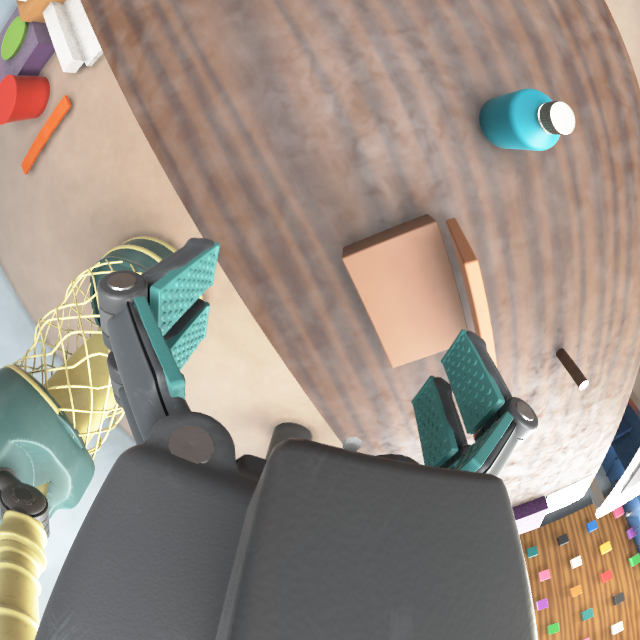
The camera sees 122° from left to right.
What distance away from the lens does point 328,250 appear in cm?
38.8

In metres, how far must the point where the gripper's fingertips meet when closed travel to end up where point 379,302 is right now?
0.246

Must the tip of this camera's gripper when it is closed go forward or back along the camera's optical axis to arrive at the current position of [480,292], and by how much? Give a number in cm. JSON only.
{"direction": "forward", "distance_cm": 7.9}

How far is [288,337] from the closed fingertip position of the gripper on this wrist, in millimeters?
337

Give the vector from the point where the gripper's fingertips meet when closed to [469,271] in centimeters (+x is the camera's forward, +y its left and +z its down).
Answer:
(7.2, -11.0, -4.3)

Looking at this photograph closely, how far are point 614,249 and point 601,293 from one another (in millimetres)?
82

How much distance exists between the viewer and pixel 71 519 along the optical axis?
1.286 metres

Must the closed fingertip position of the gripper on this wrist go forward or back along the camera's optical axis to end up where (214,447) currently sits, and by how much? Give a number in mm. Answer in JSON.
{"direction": "back", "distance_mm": 89}

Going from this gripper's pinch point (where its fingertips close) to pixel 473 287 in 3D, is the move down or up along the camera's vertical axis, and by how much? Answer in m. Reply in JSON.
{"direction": "up", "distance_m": 0.031}

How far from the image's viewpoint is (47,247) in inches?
48.85

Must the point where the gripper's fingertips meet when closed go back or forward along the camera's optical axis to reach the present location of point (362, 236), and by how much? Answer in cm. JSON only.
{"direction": "forward", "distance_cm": 23.8}

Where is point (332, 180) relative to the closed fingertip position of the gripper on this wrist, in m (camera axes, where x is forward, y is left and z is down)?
(0.204, -0.011, -0.176)

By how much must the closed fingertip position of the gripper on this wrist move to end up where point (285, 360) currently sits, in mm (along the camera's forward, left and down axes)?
(357, 61, 61)

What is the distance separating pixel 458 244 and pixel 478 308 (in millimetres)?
58

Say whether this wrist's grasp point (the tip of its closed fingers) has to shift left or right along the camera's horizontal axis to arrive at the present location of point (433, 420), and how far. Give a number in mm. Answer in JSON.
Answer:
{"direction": "right", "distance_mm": 48}

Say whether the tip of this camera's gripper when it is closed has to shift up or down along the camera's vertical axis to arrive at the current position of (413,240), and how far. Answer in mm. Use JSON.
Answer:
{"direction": "up", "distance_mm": 97}

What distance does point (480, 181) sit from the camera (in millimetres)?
315

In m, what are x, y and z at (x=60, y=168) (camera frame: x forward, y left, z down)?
(0.996, 1.333, -0.778)

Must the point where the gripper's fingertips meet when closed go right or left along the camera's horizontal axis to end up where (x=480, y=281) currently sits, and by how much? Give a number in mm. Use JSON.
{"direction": "right", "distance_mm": 121}
